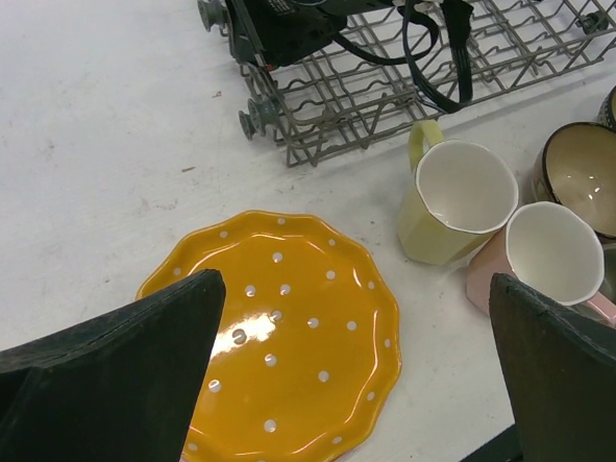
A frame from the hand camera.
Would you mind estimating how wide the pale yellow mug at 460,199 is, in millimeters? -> Approx. 86 mm.
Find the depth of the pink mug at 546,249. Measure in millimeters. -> Approx. 371 mm.
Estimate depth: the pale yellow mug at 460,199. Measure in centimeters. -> Approx. 37.7 cm.
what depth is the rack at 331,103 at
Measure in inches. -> Approx. 19.3 in.
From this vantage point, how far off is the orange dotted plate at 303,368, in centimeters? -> Approx. 33.7 cm.
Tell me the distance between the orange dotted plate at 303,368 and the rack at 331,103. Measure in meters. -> Approx. 0.286 m.
